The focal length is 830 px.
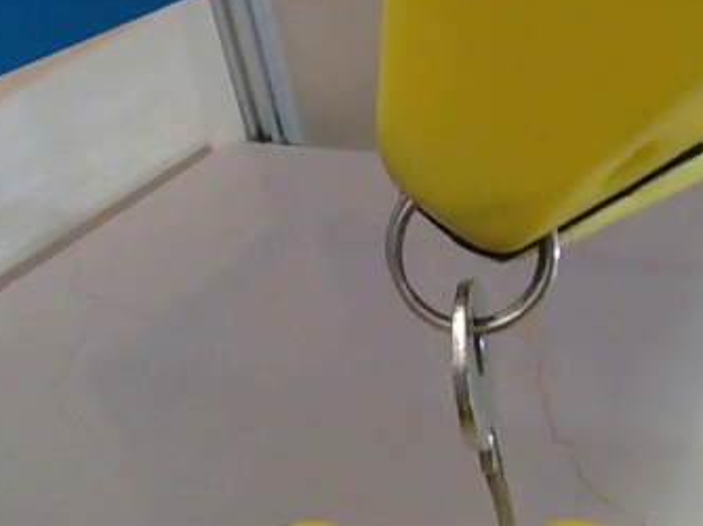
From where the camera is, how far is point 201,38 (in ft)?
2.510

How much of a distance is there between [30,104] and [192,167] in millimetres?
148

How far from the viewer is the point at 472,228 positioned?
0.068m

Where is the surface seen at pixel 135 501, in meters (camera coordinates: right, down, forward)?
(-0.098, 0.109, 0.388)

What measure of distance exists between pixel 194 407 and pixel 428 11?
401mm

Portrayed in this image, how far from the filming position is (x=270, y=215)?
0.625 m

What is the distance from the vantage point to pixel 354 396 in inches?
16.58

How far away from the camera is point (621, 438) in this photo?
35.5cm

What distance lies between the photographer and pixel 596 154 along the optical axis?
56 mm

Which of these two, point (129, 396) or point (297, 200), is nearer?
point (129, 396)

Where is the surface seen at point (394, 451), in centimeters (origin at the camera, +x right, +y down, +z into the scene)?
(2.0, 8.6, 38.0)

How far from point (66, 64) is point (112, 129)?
2.53 inches

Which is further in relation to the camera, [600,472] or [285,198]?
[285,198]

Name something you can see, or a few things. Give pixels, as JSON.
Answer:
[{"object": "key", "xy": [474, 388]}, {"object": "ring", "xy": [470, 272]}]

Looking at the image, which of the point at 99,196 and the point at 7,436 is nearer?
the point at 7,436

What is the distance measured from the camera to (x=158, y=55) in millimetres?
726

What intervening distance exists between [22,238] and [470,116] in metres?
0.629

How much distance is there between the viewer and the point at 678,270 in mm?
456
